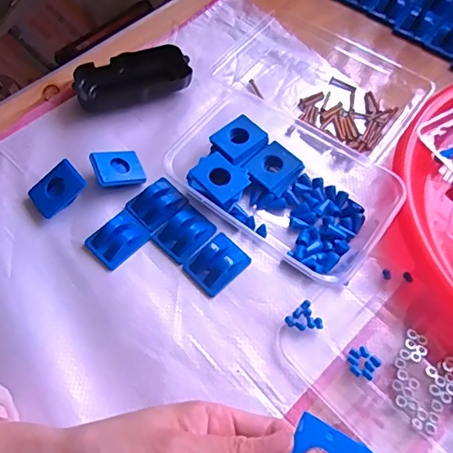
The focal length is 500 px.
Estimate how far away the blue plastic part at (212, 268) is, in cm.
38.6
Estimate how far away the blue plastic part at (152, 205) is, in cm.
41.4
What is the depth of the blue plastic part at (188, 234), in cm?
39.8
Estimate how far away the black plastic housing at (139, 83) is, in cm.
48.6
